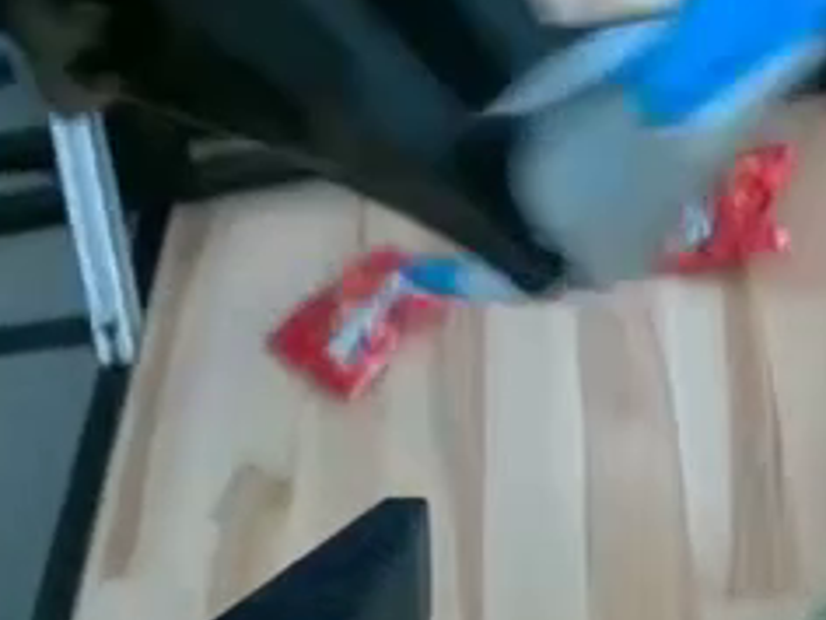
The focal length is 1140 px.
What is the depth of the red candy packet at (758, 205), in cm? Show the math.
True size ≈ 7.2 cm
Endpoints: (696, 272), (792, 169)
Apparent size = √((792 - 696)² + (272 - 169)²) = 141 px
Distance = focal length × true size / apparent size = 1140 × 7.2 / 141 = 58.2 cm
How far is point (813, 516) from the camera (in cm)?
46.3
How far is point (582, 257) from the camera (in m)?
0.148
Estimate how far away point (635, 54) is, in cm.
12.1
